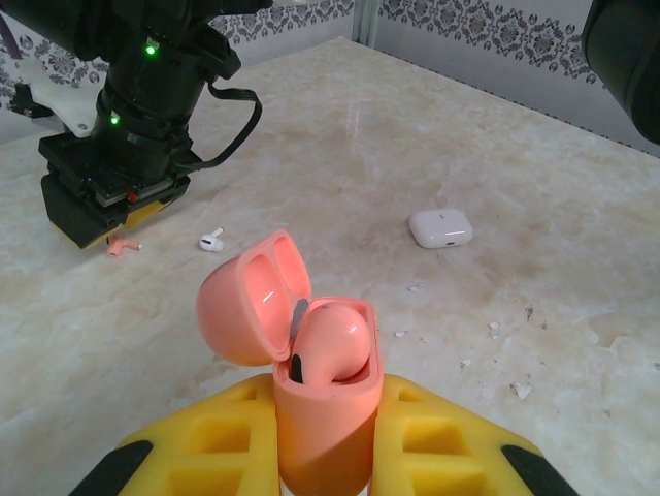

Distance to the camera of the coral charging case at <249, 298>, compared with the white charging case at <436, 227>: closer.
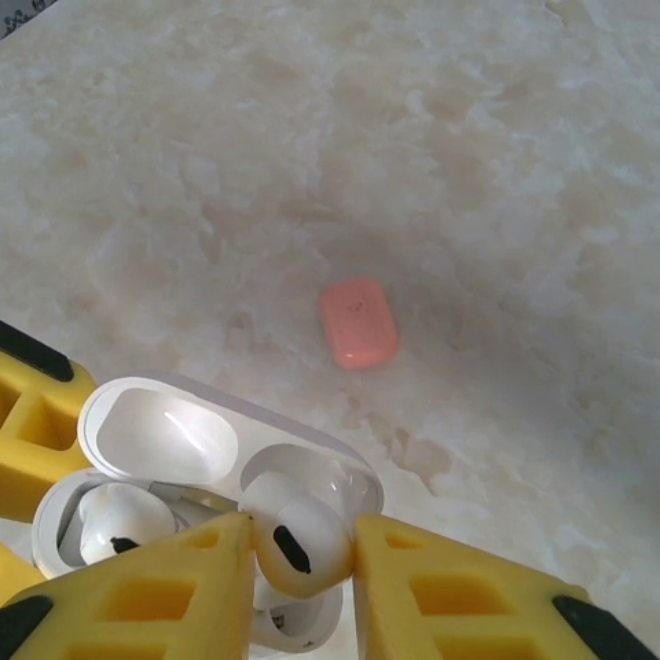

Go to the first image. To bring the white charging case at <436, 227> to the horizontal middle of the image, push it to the left.
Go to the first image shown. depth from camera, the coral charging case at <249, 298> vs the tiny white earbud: closer
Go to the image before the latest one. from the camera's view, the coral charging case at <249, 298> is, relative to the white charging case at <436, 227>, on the left.
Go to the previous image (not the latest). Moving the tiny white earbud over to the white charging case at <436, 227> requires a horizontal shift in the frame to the right.
